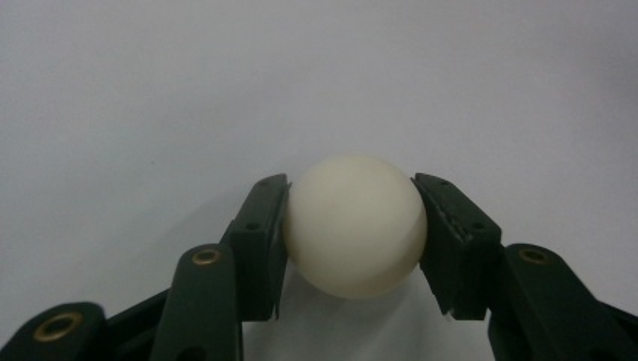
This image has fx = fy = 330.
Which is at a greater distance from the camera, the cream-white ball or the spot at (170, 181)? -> the spot at (170, 181)
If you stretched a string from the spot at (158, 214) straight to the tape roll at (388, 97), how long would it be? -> I can't answer that: there isn't a tape roll in the photo.
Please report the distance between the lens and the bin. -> I don't see the bin anywhere in the frame.
